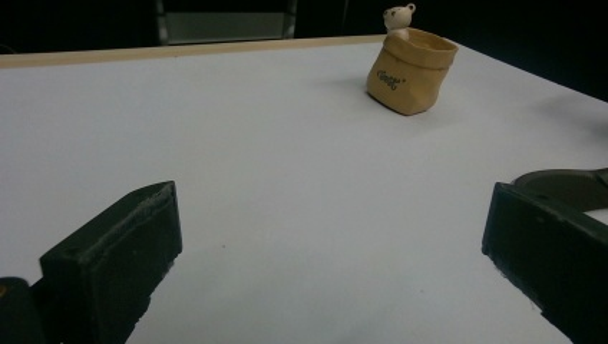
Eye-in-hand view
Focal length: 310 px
### At what distance from the camera does the comb at column 567, row 185 appear? I need it in cm.
28.8cm

### distance camera the spot at pixel column 184, row 278
I need it in cm.
16.7cm

### From this vantage point, how far off is the pot at column 410, row 70? I need it in cm.
32.9cm

### Given the spot at pixel column 448, row 318 and the spot at pixel column 534, row 278, return the one farther from the camera.
the spot at pixel column 448, row 318

### How far does the spot at pixel column 410, row 241 lie from the point of view of this shot? I need it in cm.
21.3cm

### 70cm: is the spot at pixel column 428, row 70 farther than that from the camera? Reply YES or NO.
NO

